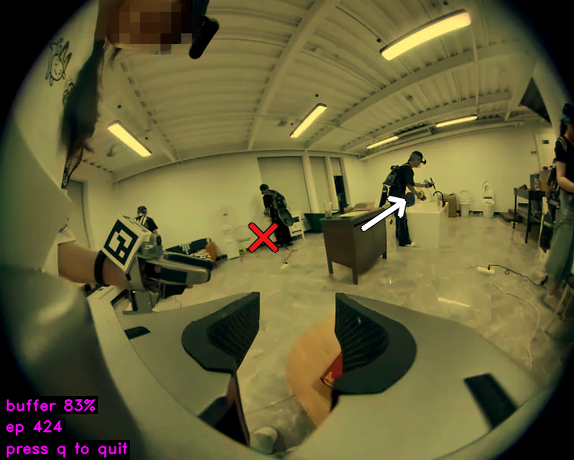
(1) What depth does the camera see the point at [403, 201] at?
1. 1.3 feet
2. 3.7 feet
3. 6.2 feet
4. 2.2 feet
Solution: 3.
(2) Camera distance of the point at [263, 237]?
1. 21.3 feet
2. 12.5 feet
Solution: 2.
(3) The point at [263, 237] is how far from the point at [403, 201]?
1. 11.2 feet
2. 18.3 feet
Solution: 1.
